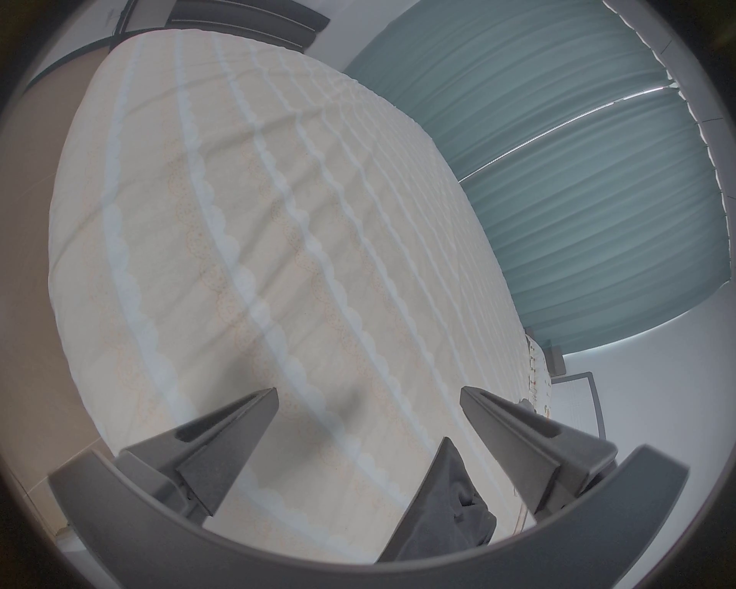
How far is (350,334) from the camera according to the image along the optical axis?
0.607ft

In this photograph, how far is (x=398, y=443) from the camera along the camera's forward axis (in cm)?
18.2

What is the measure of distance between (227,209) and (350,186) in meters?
0.167

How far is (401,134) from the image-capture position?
549 millimetres

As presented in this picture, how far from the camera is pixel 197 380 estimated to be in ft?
0.305

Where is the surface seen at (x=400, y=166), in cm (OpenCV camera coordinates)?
(7.8, -30.1, 41.4)

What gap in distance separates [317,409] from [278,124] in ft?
1.042

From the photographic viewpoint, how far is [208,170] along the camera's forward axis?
0.414 feet

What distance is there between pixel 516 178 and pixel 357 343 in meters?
1.629

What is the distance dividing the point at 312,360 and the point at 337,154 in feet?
0.918

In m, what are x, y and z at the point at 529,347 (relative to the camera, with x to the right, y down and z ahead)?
(1.095, 0.359, 1.093)

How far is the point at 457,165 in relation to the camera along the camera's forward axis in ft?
4.156

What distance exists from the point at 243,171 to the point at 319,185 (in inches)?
3.39

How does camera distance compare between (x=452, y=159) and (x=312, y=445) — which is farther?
(x=452, y=159)

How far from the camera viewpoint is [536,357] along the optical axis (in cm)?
100.1

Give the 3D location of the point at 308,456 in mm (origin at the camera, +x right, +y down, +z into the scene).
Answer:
(-44, 122, 121)

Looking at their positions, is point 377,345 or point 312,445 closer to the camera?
point 312,445

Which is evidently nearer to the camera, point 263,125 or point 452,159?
point 263,125

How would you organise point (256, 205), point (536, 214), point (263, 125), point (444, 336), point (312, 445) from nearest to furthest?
point (312, 445), point (256, 205), point (263, 125), point (444, 336), point (536, 214)

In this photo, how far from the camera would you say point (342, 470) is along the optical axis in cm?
13.4

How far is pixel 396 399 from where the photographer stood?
19.9 cm

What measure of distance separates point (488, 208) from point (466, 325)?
134.1 centimetres

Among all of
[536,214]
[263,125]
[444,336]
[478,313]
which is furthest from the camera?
[536,214]
